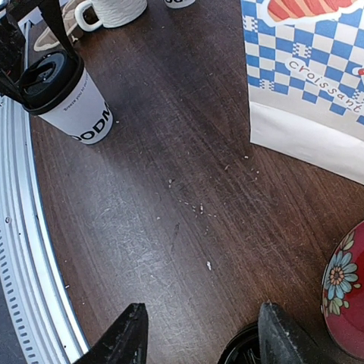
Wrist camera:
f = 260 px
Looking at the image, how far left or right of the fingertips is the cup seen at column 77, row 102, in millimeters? Roughly 138 mm to the left.
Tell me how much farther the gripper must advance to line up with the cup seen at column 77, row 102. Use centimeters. Estimated 20.9 cm.
